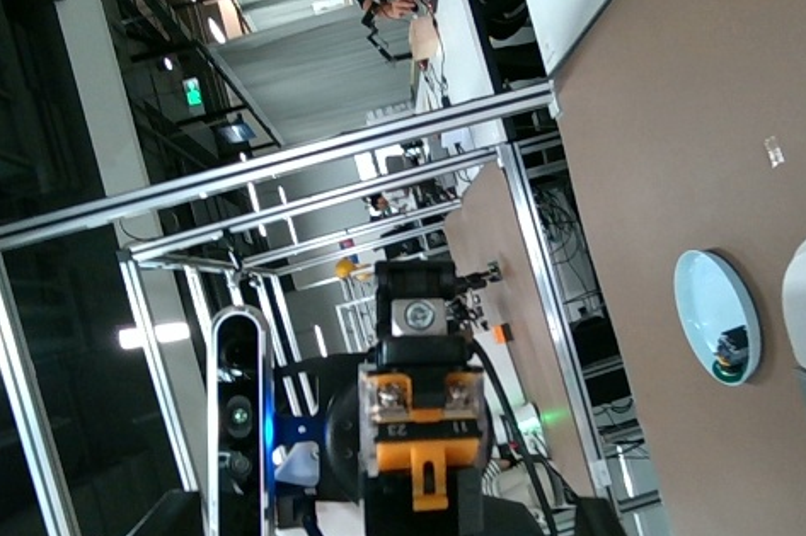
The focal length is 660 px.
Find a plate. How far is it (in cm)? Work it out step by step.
Location: (718, 317)
Endpoints: (696, 250), (740, 383)
Apparent span = sqrt((740 - 696)^2 + (383 - 250)^2) = 140 px
True span ≈ 17.5 cm
Distance from the camera = focal length * true span / apparent span = 660 * 17.5 / 140 = 82.5 cm
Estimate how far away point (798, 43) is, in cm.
58.5
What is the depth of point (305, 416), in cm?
32.8
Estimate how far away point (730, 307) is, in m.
0.81
